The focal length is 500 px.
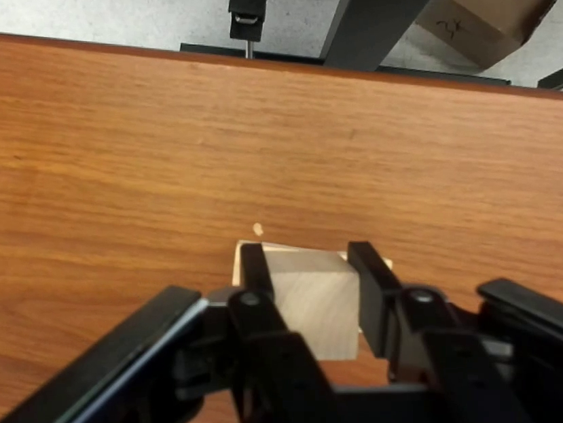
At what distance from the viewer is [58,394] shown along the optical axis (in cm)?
8.7

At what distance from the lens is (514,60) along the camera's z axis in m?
0.945

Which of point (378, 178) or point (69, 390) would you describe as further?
point (378, 178)

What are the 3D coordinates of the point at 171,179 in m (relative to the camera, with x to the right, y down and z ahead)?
(-0.052, -0.015, 0.231)

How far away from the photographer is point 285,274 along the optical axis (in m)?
0.160

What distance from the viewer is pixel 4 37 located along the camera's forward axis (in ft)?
0.762

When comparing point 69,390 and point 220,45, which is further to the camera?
point 220,45

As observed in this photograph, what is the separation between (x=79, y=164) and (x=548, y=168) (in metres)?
0.213

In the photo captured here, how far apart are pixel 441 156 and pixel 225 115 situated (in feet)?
0.326

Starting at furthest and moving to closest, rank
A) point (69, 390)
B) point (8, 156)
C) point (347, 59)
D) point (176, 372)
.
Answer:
point (347, 59) → point (8, 156) → point (176, 372) → point (69, 390)

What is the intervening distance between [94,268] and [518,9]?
786mm

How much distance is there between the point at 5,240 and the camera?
22.9 cm

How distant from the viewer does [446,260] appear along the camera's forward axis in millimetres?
233

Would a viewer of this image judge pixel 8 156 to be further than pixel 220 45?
No

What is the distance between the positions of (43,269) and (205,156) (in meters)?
0.095

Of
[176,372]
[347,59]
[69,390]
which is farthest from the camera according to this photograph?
[347,59]

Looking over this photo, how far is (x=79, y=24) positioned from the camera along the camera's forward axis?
0.939 meters

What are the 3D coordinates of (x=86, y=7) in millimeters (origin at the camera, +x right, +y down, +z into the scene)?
(-376, -394, 936)

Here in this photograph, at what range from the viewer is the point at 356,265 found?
0.534 ft

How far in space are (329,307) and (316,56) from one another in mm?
837

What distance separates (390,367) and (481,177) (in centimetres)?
12.6

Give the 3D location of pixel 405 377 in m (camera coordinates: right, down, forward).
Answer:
(0.029, 0.039, 0.121)

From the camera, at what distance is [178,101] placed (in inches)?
9.11
